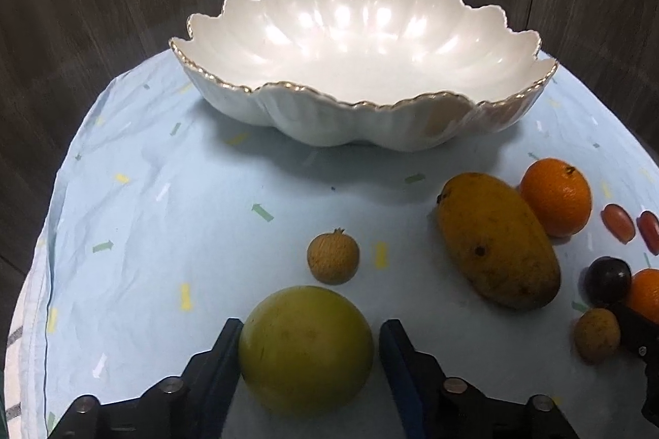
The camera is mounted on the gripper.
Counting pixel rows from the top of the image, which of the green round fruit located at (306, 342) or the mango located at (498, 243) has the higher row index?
The green round fruit
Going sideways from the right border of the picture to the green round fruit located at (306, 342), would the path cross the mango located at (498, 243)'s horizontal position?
Yes
